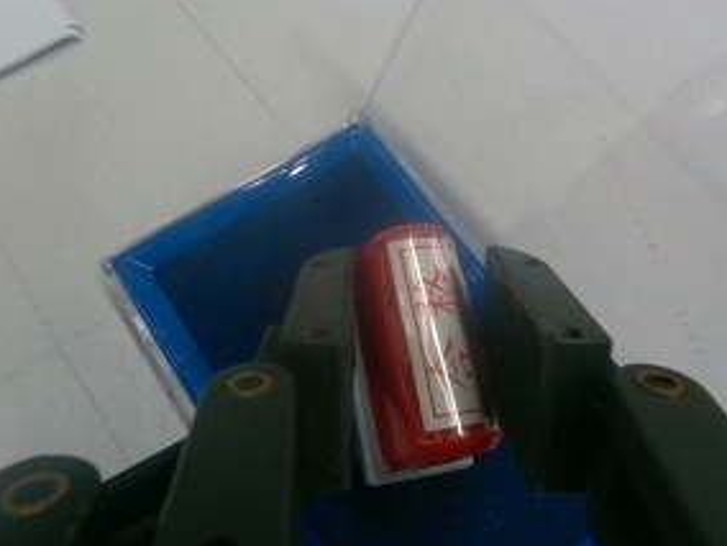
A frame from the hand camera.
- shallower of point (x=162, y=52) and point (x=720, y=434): Point (x=720, y=434)
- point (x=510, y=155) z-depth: 19 cm
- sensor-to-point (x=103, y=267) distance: 16 cm
